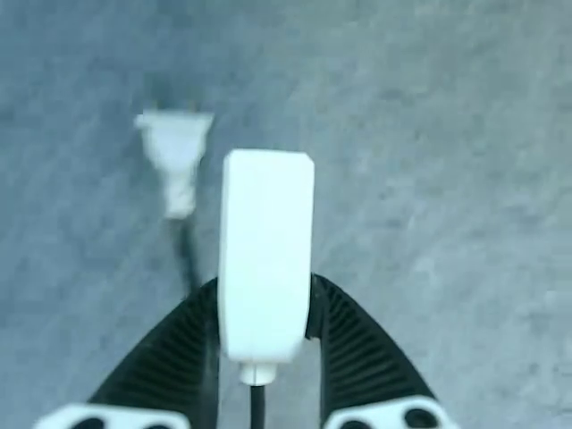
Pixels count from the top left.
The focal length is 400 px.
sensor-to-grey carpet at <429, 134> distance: 6 inches
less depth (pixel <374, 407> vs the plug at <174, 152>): Pixel <374, 407>
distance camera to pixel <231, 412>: 7 inches
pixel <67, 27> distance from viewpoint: 6 inches
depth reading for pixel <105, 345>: 7 inches
